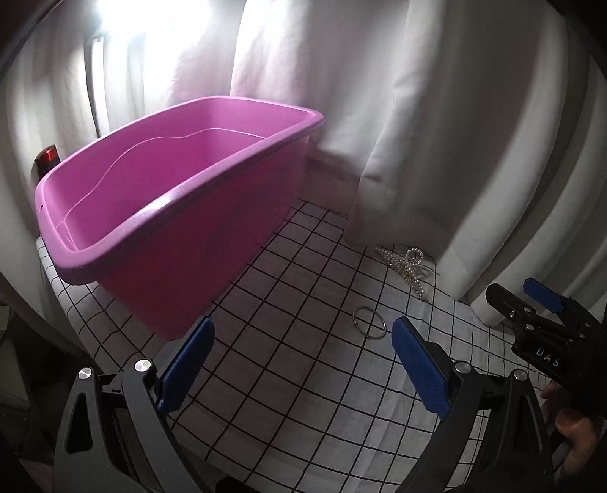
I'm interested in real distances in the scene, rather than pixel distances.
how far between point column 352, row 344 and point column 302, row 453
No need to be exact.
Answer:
6 inches
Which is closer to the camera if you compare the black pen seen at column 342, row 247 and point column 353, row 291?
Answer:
no black pen in view
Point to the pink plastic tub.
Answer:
column 170, row 212
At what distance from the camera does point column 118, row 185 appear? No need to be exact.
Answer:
10 inches
